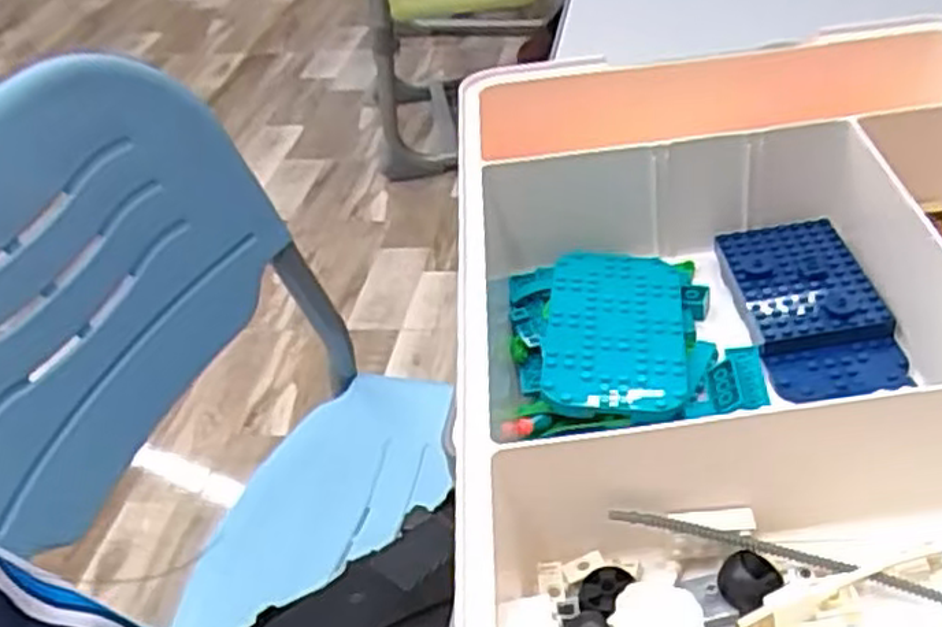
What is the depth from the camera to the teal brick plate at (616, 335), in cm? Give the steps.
Opposite edges: (631, 255), (631, 418)
Real span parallel to the image plane ≈ 7.7 cm
Span in the image = 418 - 255 = 163 px
Focal length ≈ 900 px
Distance = focal length · real span / span in the image = 900 · 7.7 / 163 = 42.5 cm
